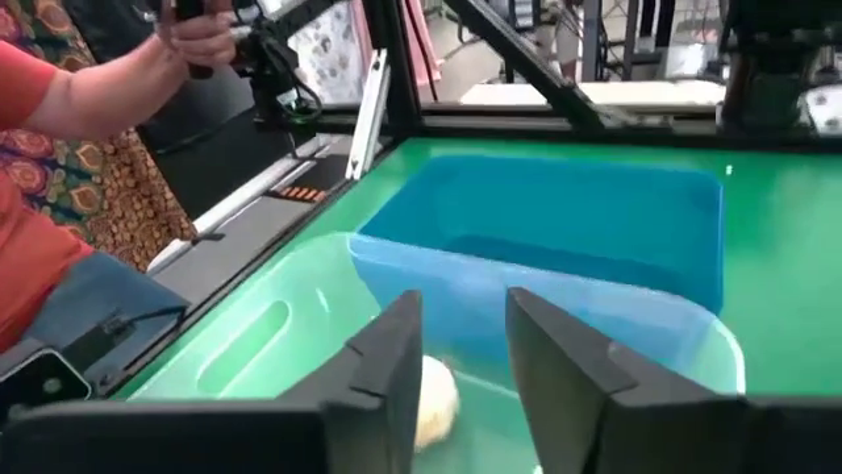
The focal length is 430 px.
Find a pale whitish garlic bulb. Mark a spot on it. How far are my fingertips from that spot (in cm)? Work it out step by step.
Where the fingertips would meet: at (461, 310), depth ≈ 10.9 cm
Pale whitish garlic bulb: at (440, 394), depth ≈ 20.5 cm
Forward = object depth - fingertip depth = 20.5 - 10.9 = 9.6 cm
Right of the fingertips ≈ -0.1 cm
Down from the fingertips ≈ 5.7 cm
Straight-line distance = √(forward² + right² + down²) = √(9.6² + (-0.1)² + 5.7²) = 11.2 cm
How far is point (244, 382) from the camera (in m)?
0.21
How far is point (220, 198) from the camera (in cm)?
243.3
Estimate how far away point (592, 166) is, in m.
0.28
